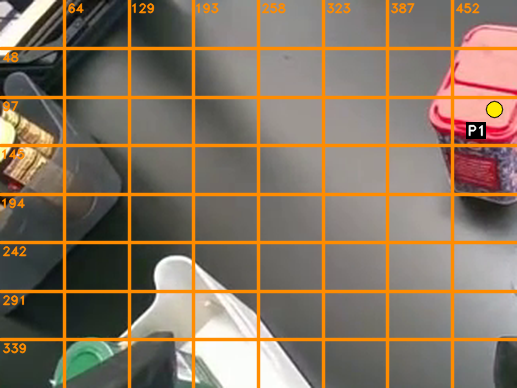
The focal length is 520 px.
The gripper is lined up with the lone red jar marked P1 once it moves 92 mm to the right and 39 mm up.
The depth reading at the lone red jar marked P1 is 262 mm.
